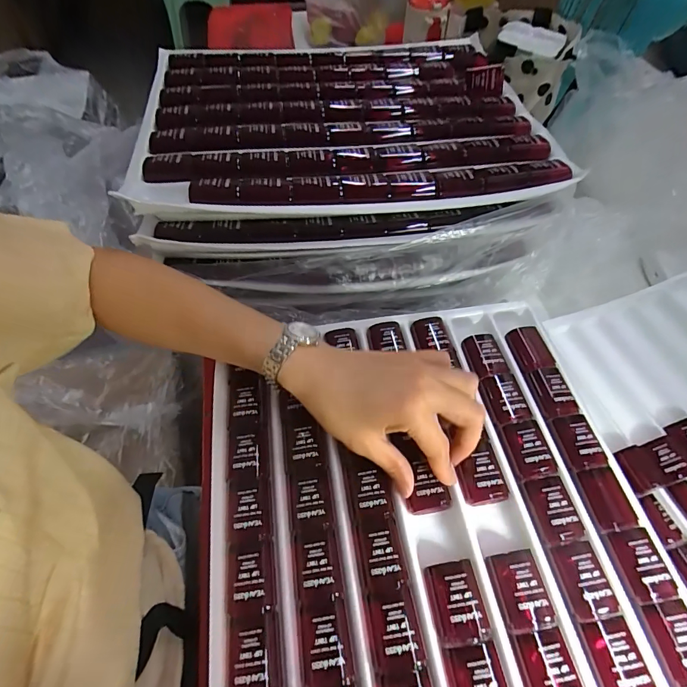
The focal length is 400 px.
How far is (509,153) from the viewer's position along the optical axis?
1.213ft

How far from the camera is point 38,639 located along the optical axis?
238 millimetres

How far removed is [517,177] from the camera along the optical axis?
34.0 cm

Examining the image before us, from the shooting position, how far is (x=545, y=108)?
60.6cm

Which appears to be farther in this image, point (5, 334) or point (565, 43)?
point (565, 43)

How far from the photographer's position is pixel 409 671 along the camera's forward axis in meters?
0.225

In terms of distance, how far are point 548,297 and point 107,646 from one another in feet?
1.799

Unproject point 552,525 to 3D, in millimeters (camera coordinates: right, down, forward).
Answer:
(142, 124, 271)

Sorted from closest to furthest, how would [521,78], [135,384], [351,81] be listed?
[351,81] → [521,78] → [135,384]

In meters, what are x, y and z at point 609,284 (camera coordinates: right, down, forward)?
(0.350, -0.078, 0.523)

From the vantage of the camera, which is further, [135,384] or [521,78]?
[135,384]

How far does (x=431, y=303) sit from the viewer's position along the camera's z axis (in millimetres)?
427

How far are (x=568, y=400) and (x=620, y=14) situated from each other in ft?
2.038

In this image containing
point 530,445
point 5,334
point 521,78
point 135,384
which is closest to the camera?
point 5,334

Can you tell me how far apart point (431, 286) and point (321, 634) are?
31.7cm

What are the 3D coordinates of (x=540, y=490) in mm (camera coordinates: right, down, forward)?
(141, 106, 286)

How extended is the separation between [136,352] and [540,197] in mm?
778

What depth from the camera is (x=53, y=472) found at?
27.6cm

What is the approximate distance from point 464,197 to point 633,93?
1.027 feet

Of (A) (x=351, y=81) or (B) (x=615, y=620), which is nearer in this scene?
(B) (x=615, y=620)

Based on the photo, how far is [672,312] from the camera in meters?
0.482

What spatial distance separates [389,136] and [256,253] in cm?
16.8

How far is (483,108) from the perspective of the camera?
1.388 ft
